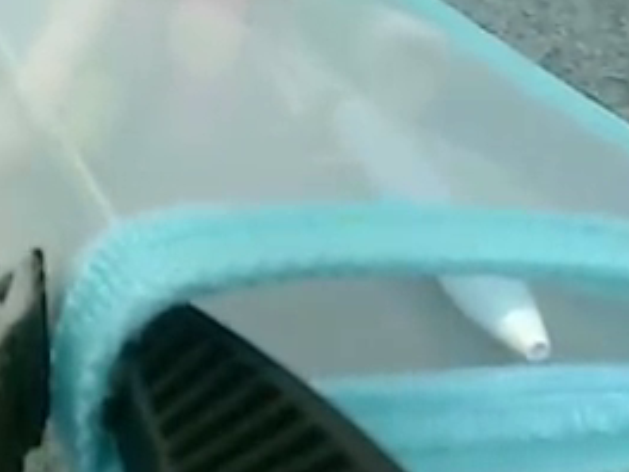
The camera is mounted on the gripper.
What is the depth value of the spot at pixel (x=5, y=384)? Tell me briefly.
Roughly 10.9 cm from the viewpoint.

How far away from the viewer does the spot at pixel (x=110, y=394) sit? Tell me briefly.
Maybe 11.8 cm.

How far do you reckon the spot at pixel (x=351, y=458) is from the spot at pixel (x=110, y=394)? Tell me briefly.
Estimated: 3.2 cm.

Work out which of the spot at pixel (x=351, y=458) and the spot at pixel (x=611, y=46) is closer to the camera. Tell me briefly.
Closer: the spot at pixel (x=351, y=458)

Camera-to-spot at pixel (x=496, y=8) range? Tell me briefly.
31.9 cm from the camera.

Along the viewing direction, how far away is the spot at pixel (x=258, y=408)? Answer in a sentence.
I'd estimate 10.7 cm.

